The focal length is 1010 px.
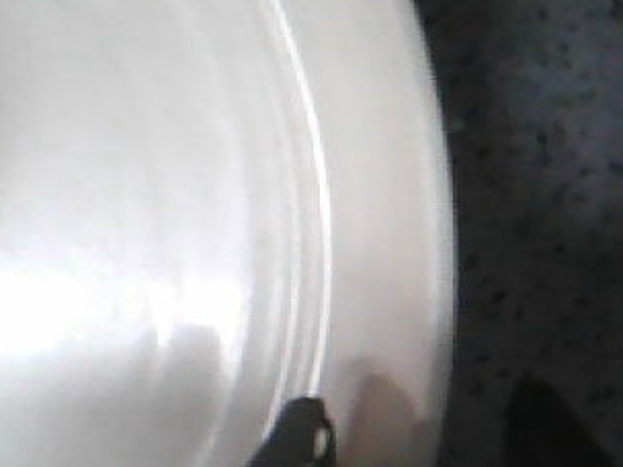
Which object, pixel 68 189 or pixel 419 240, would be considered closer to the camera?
pixel 419 240

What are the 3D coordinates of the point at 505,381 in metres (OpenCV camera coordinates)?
(0.026, 0.020, 0.137)

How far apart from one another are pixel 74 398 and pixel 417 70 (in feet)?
0.23

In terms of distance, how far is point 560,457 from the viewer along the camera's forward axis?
9.4 cm

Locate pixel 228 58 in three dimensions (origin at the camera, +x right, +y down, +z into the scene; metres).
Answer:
(-0.011, -0.023, 0.132)

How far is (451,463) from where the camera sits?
139 mm

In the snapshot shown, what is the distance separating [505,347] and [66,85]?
0.07 meters

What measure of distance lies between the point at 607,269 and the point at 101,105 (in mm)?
72

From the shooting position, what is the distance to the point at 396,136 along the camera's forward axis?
0.11m

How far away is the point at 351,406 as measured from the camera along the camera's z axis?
0.12m

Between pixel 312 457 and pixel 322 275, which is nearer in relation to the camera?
pixel 312 457

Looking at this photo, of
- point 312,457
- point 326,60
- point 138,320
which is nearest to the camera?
point 312,457

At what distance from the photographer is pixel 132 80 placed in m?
0.14

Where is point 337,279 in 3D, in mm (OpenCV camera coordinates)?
(3, 6, 124)

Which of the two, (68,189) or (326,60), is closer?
(326,60)

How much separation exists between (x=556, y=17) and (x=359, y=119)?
34 mm

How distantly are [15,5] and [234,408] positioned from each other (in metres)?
0.06

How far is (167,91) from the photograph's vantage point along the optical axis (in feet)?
0.45

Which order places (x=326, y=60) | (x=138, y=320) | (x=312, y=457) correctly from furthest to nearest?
(x=138, y=320) → (x=326, y=60) → (x=312, y=457)

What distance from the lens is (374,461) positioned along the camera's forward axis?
116mm

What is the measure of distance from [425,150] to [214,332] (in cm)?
4.5

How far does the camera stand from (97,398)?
5.61 inches

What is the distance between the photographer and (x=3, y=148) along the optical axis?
0.14m
